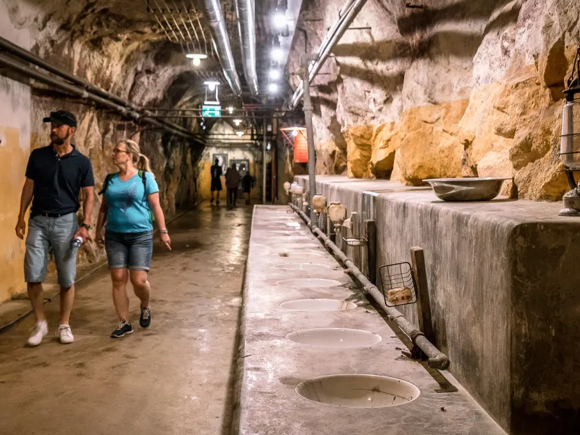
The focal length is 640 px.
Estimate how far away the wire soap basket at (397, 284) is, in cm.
436.3
